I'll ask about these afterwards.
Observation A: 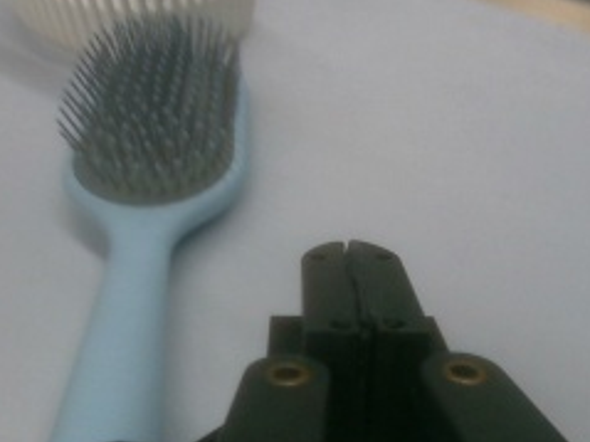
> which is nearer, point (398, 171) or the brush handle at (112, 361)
the brush handle at (112, 361)
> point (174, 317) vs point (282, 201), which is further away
point (282, 201)
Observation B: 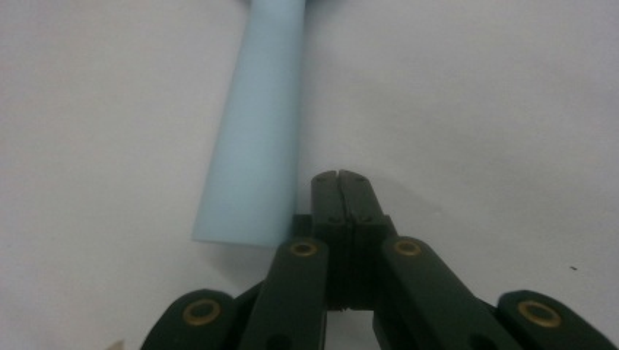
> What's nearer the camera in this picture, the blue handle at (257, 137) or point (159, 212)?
the blue handle at (257, 137)
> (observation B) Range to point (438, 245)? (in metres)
about 0.113m
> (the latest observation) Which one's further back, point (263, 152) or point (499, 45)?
point (499, 45)
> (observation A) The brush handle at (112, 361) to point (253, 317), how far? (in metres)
about 0.052m
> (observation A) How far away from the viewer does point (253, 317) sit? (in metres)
about 0.188m
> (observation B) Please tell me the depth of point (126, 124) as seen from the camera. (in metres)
about 0.129m
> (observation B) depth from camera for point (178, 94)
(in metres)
about 0.132m
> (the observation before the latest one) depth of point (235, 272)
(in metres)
about 0.201m
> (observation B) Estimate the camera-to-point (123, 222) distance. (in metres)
about 0.119m
